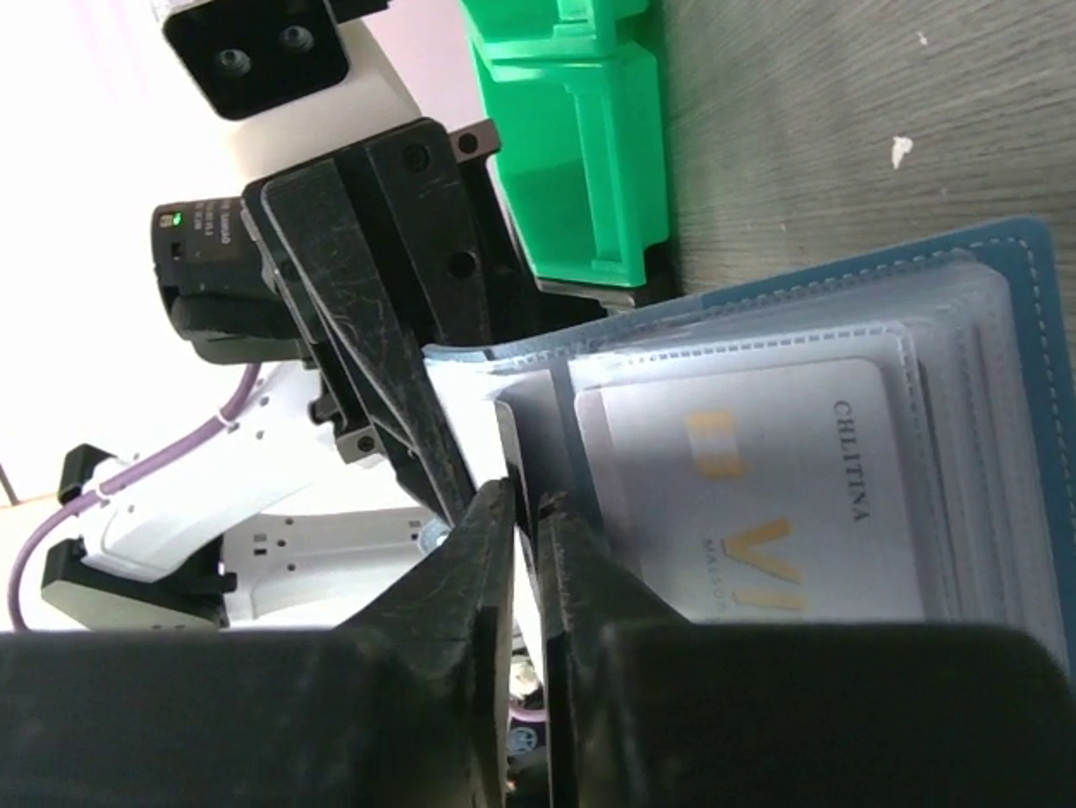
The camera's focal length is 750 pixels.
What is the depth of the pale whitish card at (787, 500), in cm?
13.0
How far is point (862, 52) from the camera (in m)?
0.193
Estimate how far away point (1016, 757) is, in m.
0.030
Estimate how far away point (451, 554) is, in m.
0.101
